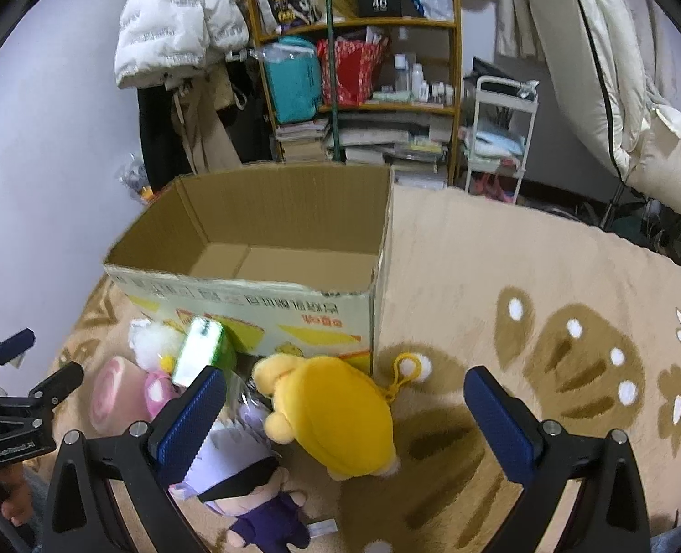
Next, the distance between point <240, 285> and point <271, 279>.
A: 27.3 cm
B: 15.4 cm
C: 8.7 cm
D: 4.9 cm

B

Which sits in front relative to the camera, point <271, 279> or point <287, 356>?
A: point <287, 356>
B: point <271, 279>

A

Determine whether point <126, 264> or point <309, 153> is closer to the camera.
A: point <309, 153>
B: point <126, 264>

B

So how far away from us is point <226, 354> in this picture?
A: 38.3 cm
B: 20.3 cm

B

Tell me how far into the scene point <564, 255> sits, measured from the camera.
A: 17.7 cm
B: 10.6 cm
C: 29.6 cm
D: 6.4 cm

C

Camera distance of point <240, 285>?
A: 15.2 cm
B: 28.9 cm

A

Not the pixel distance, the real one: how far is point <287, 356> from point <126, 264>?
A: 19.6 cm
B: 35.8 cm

A

